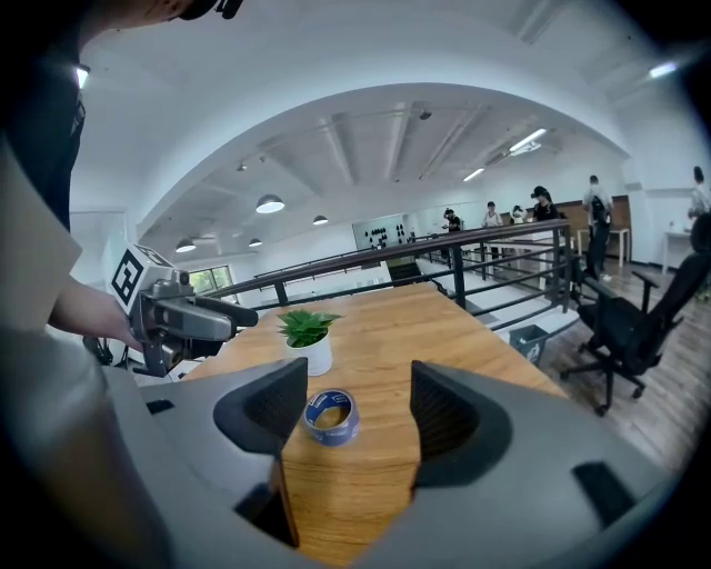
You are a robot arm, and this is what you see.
Is the gap between the camera and the spot at pixel (296, 237) smaller than 3 m? Write 1 for yes and 0 for no.
Answer: 0
Is the gap between the camera and the spot at pixel (362, 190) smaller than 2.5 m? Write 1 for yes and 0 for no.
Answer: 0
Is the gap between the camera and the spot at pixel (438, 352) smaller than 0.2 m? Write 1 for yes and 0 for no.
Answer: 0
Is the gap between the camera and the spot at pixel (370, 138) smaller than 6 m? Write 1 for yes and 0 for no.
Answer: 1
Is the gap between the camera and the spot at pixel (220, 192) smaller than 8 m? Write 1 for yes and 0 for no.
Answer: 1
